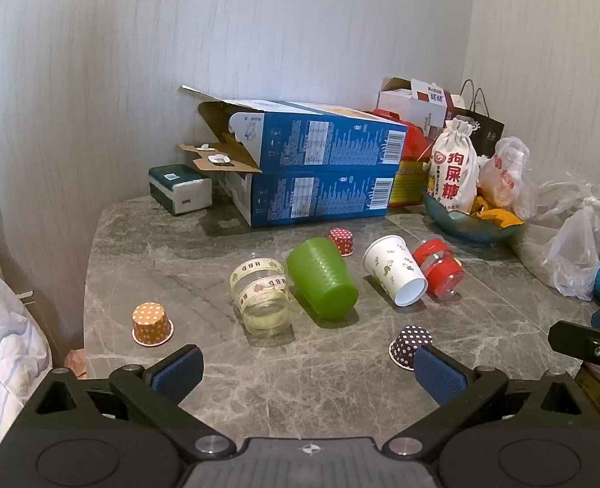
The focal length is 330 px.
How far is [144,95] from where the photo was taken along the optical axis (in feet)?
1.907

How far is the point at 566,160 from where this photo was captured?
713 millimetres

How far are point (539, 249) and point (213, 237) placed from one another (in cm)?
62.8

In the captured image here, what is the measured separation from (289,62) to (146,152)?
390mm

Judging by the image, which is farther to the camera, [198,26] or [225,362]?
[198,26]

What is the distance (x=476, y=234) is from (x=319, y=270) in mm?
393

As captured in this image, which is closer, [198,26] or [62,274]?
[198,26]

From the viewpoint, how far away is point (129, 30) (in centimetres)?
49.3

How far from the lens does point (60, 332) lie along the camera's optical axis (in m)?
0.695

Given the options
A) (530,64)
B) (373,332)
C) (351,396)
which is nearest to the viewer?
(351,396)

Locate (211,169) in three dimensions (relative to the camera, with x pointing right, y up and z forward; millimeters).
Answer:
(-139, 119, 495)

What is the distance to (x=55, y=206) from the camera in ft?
1.883

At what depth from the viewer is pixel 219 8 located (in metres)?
0.561

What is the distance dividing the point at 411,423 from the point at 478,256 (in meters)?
0.428

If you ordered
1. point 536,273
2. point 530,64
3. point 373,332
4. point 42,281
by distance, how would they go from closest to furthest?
point 373,332 < point 536,273 < point 42,281 < point 530,64

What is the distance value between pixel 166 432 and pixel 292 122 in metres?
0.498

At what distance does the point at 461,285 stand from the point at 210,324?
0.387 metres

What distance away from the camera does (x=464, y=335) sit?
0.378 m

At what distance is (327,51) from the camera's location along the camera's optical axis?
0.729 meters

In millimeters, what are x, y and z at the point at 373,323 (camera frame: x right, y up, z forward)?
(89, -97, 386)

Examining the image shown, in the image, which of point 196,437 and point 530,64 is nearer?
point 196,437

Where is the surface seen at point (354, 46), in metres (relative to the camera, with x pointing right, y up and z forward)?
(0.141, 0.533, 0.753)

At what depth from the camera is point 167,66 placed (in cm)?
57.6
